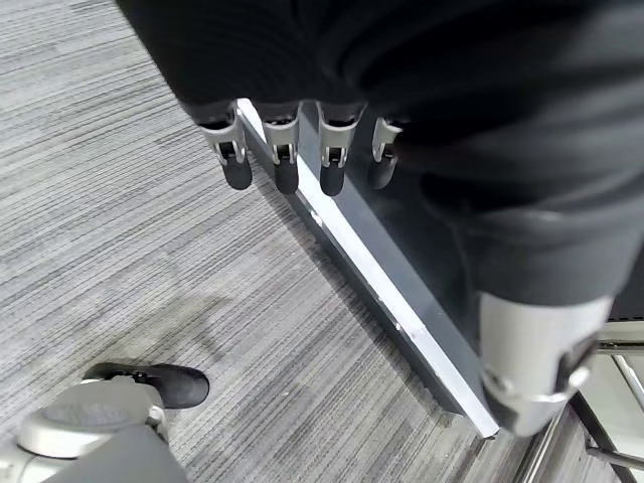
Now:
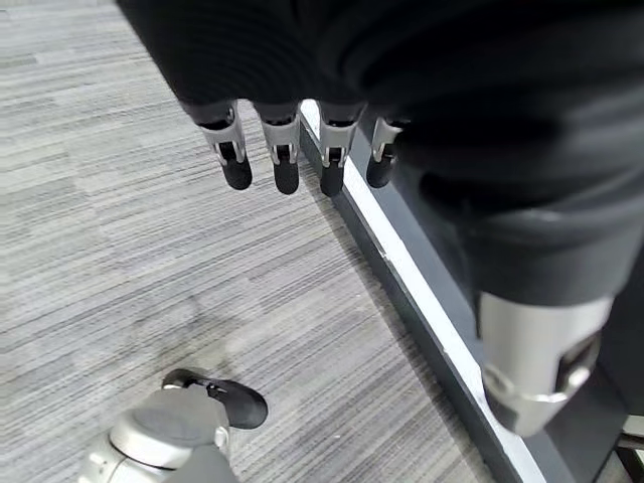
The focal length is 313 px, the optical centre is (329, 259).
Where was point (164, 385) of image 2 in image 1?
[82, 381]
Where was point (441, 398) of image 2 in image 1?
[382, 338]
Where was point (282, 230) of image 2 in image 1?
[197, 194]
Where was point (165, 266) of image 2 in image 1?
[59, 252]
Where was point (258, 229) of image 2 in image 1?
[168, 196]
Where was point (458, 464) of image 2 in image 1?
[402, 393]
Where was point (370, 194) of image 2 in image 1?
hidden
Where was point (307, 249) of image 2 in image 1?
[230, 211]
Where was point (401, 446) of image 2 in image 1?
[349, 388]
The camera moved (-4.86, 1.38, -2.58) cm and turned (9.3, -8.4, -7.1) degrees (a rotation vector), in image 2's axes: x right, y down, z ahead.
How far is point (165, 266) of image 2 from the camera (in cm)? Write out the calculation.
In image 1: (59, 252)
Lens distortion: small
Without the rotation = (59, 252) rotated by (-9.3, 8.4, 7.1) degrees = (130, 274)
Disparity in x = 130 - 165 = -35 px
Pixels from centre = 130 - 329 = -199 px
Depth = (focal length · move right - pixels from centre · move ahead) / disparity = (313 · (-4.86) - (-199) · (-2.58)) / (-35) = (-1521.18 - 513.42) / (-35) = -2034.6 / (-35) = 58.1 cm
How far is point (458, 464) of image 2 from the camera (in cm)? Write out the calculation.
In image 1: (402, 393)
Lens distortion: small
Without the rotation = (402, 393) rotated by (-9.3, 8.4, 7.1) degrees = (439, 479)
Disparity in x = 439 - 458 = -19 px
Pixels from centre = 439 - 329 = 110 px
Depth = (focal length · move right - pixels from centre · move ahead) / disparity = (313 · (-4.86) - 110 · (-2.58)) / (-19) = (-1521.18 - (-283.8)) / (-19) = -1237.38 / (-19) = 65.1 cm
